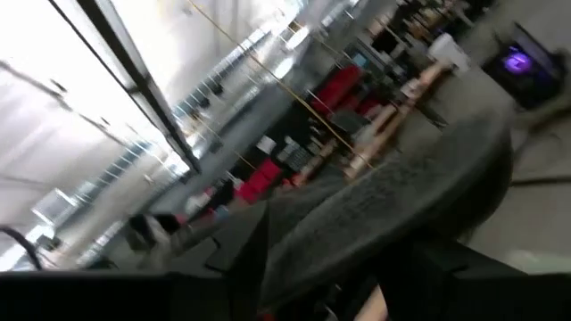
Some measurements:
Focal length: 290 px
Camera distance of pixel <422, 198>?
7.2 cm

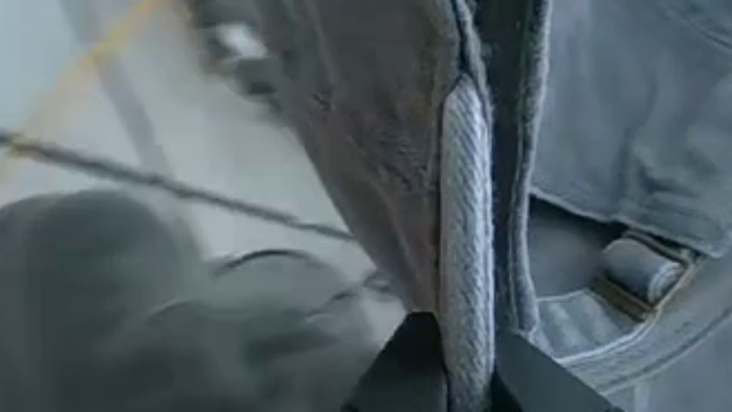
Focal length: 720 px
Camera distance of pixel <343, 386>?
33.0 cm

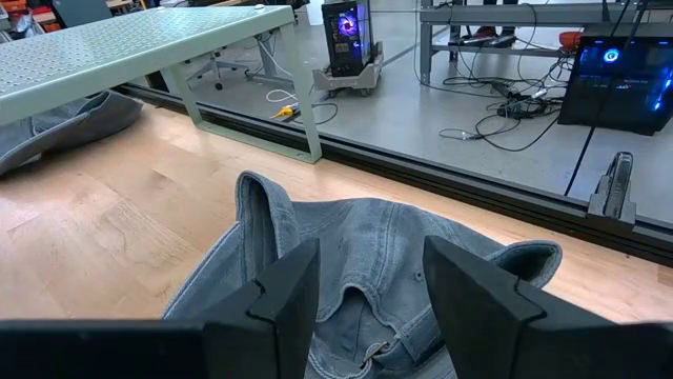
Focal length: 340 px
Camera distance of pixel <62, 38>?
31.0 cm

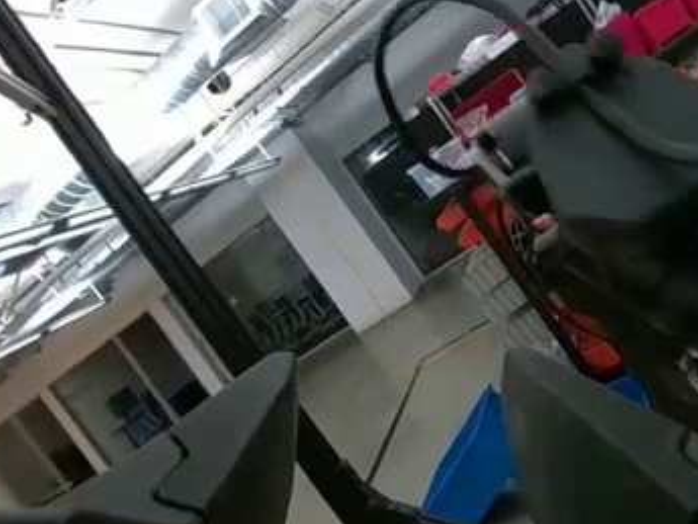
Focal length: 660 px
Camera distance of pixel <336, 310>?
621.6 cm

